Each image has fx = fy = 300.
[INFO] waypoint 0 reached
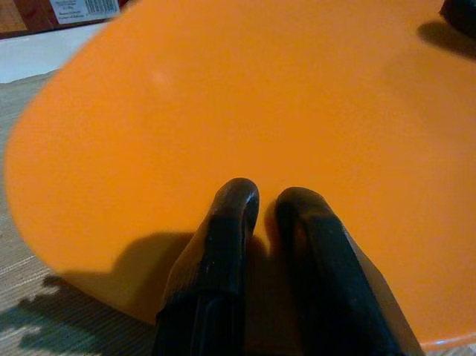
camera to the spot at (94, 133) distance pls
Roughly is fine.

142 mm.

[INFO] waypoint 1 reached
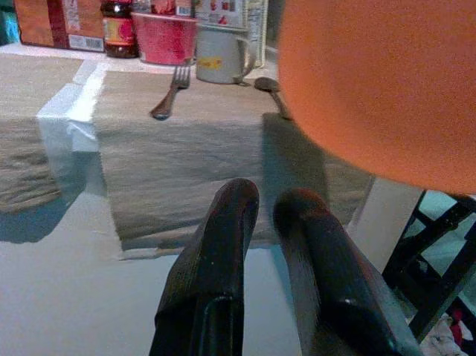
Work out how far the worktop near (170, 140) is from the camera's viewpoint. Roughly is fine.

306 mm.

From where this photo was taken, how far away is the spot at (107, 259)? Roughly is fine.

389 mm.

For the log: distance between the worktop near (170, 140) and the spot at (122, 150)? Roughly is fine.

48 mm.

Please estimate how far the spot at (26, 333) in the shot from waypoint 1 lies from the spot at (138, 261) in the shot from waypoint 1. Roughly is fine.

198 mm.

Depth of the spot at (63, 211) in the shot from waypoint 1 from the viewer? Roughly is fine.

340 mm.

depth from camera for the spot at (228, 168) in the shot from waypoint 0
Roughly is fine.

122 mm.

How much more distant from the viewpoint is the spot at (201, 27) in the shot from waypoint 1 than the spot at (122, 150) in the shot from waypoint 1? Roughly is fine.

145 mm.

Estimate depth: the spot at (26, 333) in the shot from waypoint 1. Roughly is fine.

425 mm.

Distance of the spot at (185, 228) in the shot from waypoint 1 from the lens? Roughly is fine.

367 mm.

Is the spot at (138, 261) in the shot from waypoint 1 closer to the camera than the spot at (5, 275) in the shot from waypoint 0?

No.

